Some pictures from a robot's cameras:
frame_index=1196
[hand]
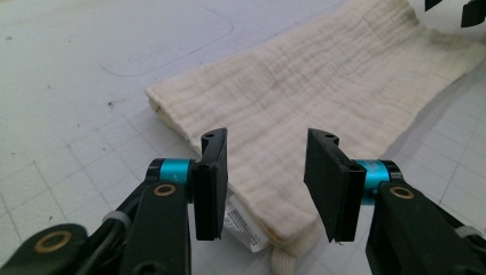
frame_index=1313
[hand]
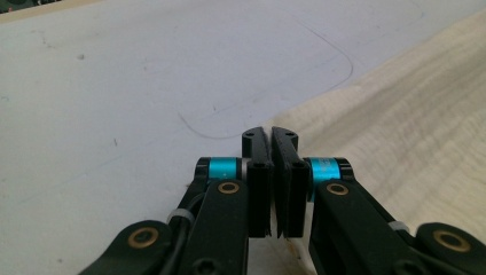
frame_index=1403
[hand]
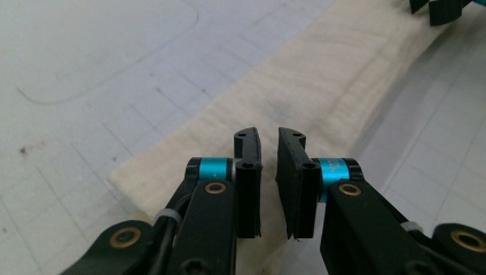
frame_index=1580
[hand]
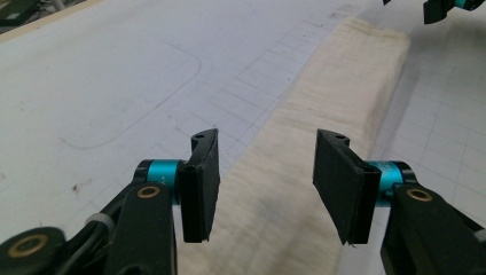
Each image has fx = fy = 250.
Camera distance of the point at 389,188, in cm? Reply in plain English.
From where the picture was taken, the point at 389,188 is about 7.5 cm away.
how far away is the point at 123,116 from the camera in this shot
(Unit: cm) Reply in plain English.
The camera is separated from the point at 123,116 by 21.1 cm.
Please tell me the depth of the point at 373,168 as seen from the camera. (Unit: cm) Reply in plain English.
The distance from the camera to the point at 373,168 is 7.1 cm.
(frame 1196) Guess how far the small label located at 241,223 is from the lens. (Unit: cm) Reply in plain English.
The depth at the small label located at 241,223 is 13.3 cm.
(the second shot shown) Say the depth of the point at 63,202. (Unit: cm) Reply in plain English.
Looking through the camera, the point at 63,202 is about 12.8 cm away.
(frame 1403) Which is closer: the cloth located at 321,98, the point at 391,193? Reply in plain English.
From the camera's viewpoint, the closer of the cloth located at 321,98 and the point at 391,193 is the point at 391,193.
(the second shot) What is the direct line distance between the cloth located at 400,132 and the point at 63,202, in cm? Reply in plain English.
Measured point to point, the cloth located at 400,132 and the point at 63,202 are 20.0 cm apart.
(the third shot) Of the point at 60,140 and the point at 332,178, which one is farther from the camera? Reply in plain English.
Comparing the point at 332,178 with the point at 60,140, the object at greater depth is the point at 60,140.
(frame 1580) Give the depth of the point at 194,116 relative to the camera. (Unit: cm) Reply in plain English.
From where the picture was taken, the point at 194,116 is about 21.0 cm away.
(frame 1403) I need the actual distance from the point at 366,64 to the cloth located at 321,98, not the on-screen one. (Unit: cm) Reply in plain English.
Measured point to point, the point at 366,64 and the cloth located at 321,98 are 4.5 cm apart.
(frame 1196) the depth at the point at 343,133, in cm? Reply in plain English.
The camera sees the point at 343,133 at a depth of 18.2 cm.
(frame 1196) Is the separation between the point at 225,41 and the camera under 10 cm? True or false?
false
